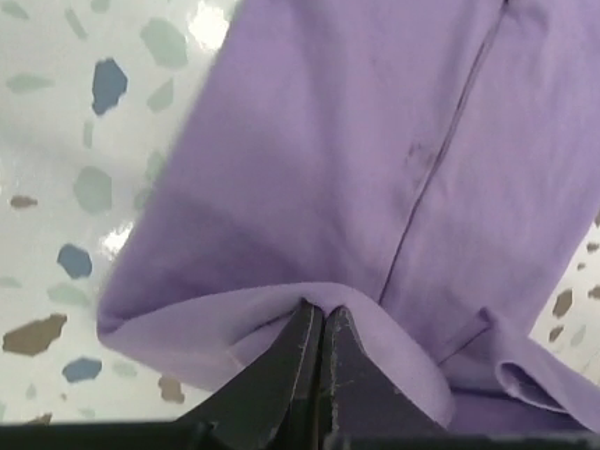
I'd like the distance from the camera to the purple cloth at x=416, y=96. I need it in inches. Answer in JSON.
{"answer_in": 10.1}
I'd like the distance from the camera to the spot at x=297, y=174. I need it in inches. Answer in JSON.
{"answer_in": 9.8}
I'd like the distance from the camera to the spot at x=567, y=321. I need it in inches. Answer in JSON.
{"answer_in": 13.1}
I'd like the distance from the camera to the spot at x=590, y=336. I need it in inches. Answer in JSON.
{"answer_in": 13.6}
